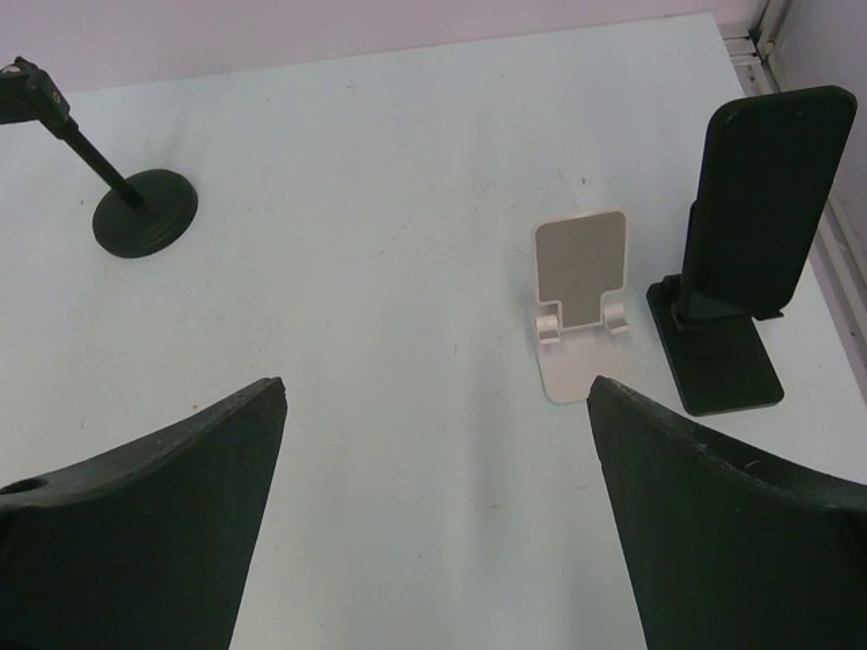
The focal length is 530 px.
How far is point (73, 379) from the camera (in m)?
0.483
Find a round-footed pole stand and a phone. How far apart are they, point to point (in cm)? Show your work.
Round-footed pole stand: pixel (125, 230), depth ~ 54.4 cm
Phone: pixel (775, 145), depth ~ 28.8 cm
Gap across the image ~ 51.0 cm
Depth gap = 54.4 - 28.8 = 25.6 cm
Total distance = sqrt(gap across the image**2 + depth gap**2) = sqrt(51.0**2 + 25.6**2) = 57.1 cm
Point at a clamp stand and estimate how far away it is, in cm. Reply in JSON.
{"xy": [149, 209], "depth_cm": 55.0}
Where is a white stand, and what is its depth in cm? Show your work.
Location: (583, 325)
Edges: (535, 308), (623, 306)
Apparent span = sqrt((623 - 535)**2 + (308 - 306)**2) = 88 px
True span ~ 6.5 cm
Depth = focal length * true span / apparent span = 530 * 6.5 / 88 = 39.1 cm
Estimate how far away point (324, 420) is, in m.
0.430
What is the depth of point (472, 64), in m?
0.609
